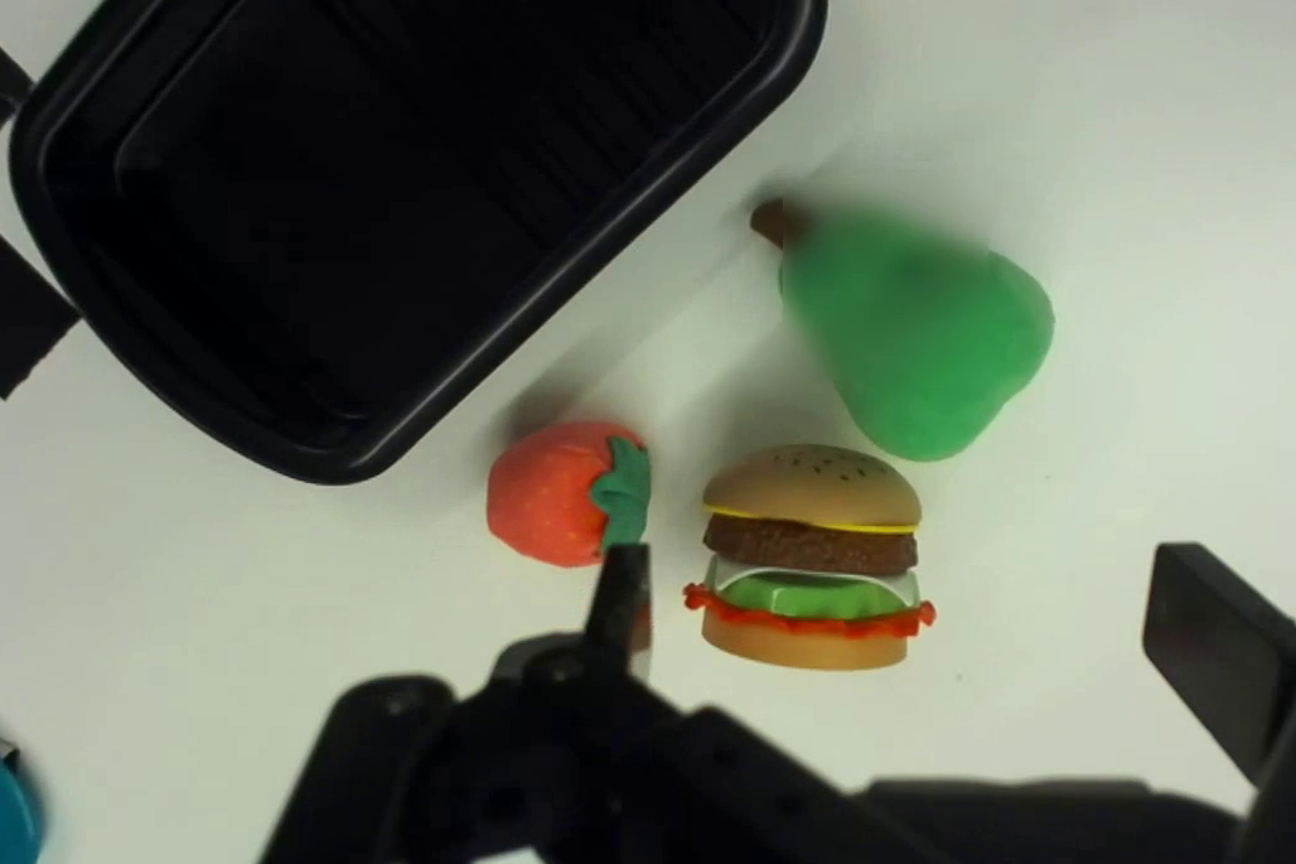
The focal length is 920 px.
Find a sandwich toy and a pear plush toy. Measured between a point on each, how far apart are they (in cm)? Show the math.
Sandwich toy: pixel (810, 603), depth ≈ 25.3 cm
Pear plush toy: pixel (922, 313), depth ≈ 24.3 cm
Gap in the image plane ≈ 8.3 cm
Depth gap = 25.3 - 24.3 = 1.0 cm
Distance = sqrt(gap in the image plane^2 + depth gap^2) = sqrt(8.3^2 + 1.0^2) = 8.4 cm
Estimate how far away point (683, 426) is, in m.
0.322
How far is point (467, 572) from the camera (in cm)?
34.8
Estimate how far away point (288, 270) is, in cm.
31.5
